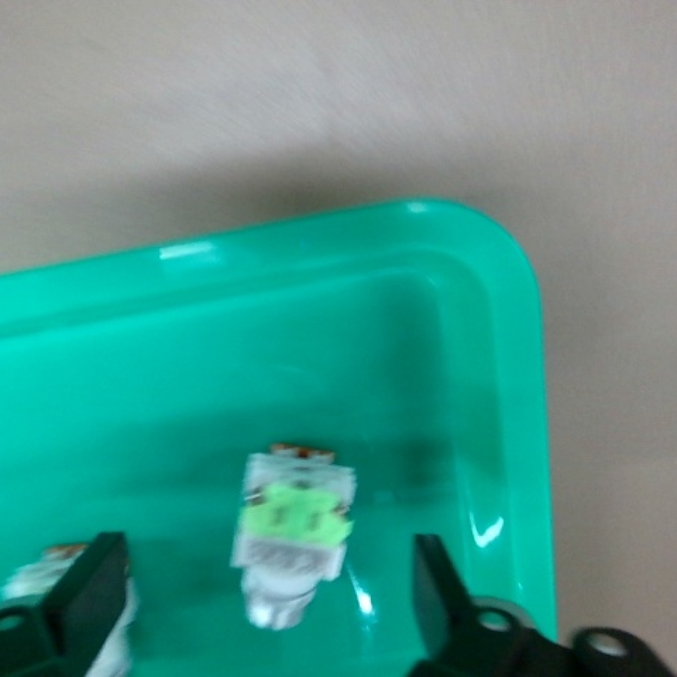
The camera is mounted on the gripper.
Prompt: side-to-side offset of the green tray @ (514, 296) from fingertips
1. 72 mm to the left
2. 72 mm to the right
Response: 2

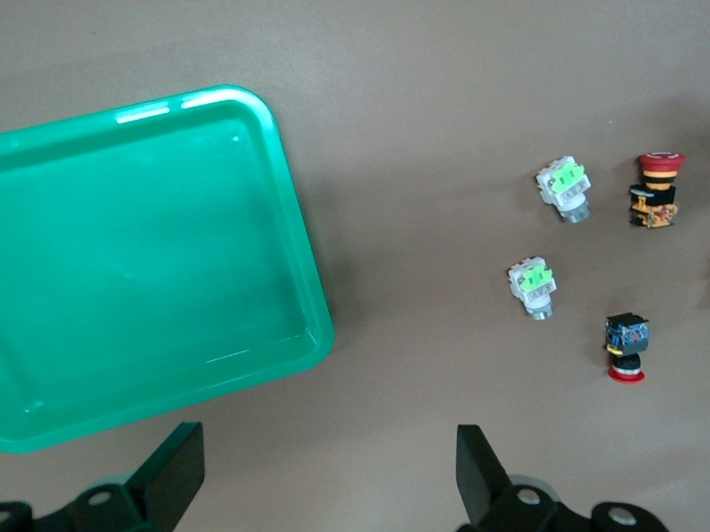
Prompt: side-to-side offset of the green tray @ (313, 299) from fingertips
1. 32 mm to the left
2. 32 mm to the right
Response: 1

